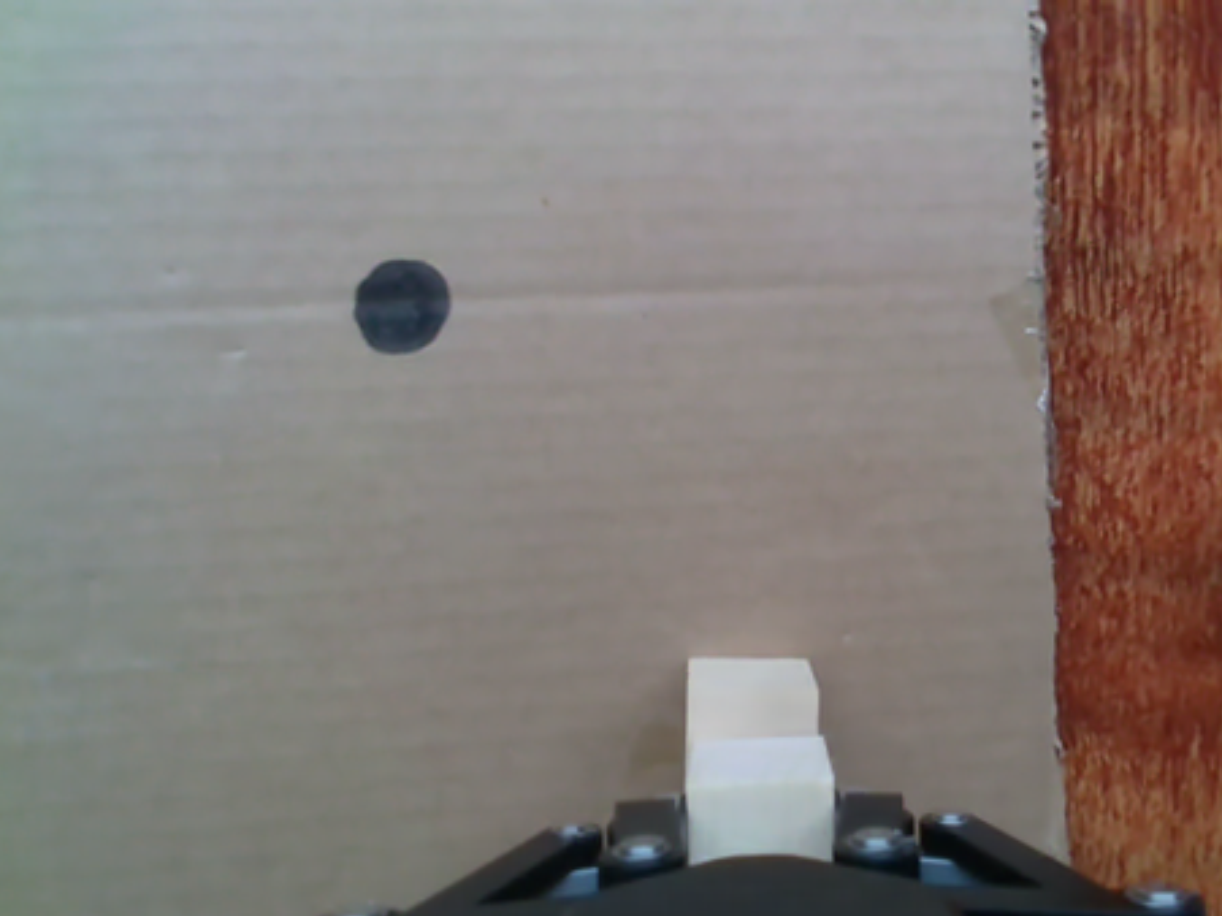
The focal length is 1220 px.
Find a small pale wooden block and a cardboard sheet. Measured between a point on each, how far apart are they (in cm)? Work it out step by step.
Small pale wooden block: at (751, 695), depth: about 27.5 cm
Cardboard sheet: at (323, 578), depth: about 28.9 cm
Offset across the image: about 10.4 cm
Depth offset = 28.9 - 27.5 = 1.4 cm
Total distance = sqrt(offset across the image^2 + depth offset^2) = sqrt(10.4^2 + 1.4^2) = 10.5 cm
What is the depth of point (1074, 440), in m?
0.316
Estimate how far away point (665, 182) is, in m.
0.291
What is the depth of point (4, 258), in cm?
27.6
